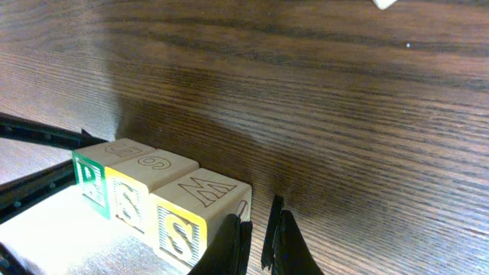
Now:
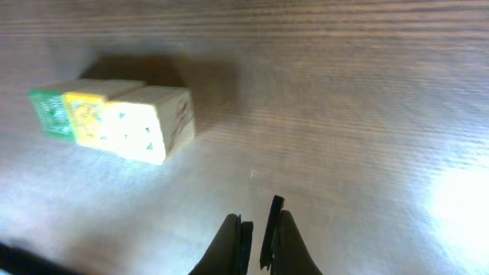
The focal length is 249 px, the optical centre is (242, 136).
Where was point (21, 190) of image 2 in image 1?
[44, 221]
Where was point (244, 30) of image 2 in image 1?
[350, 146]
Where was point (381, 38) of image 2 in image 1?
out of view
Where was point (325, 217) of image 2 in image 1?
out of view
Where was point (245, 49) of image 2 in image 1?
[347, 168]
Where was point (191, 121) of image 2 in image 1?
hidden
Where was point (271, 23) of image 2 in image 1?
[395, 148]
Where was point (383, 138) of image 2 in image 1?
out of view
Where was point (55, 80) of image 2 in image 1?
[105, 132]
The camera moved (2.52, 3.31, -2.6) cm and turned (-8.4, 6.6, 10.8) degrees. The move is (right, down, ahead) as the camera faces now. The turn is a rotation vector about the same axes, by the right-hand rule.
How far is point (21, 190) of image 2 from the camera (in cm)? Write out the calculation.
Same point in image 1: (44, 221)
Lens distortion: small
Corrected for the turn = (44, 221) rotated by (8.4, -6.6, -10.8) degrees = (23, 228)
Disparity in y = 228 - 190 = 38 px
Pixels from centre = 228 - 136 = 92 px
Depth = (focal length × move down - pixels from centre × move ahead) / disparity = (249 × 3.31 - 92 × (-2.6)) / 38 = (824.19 - (-239.2)) / 38 = 1063.39 / 38 = 28.0 cm
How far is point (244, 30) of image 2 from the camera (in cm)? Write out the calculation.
Same point in image 1: (350, 146)
Lens distortion: small
Corrected for the turn = (350, 146) rotated by (8.4, -6.6, -10.8) degrees = (315, 93)
Disparity in x = 315 - 244 = 71 px
Pixels from centre = 315 - 242 = 73 px
Depth = (focal length × move right - pixels from centre × move ahead) / disparity = (249 × 2.52 - 73 × (-2.6)) / 71 = (627.48 - (-189.8)) / 71 = 817.28 / 71 = 11.5 cm
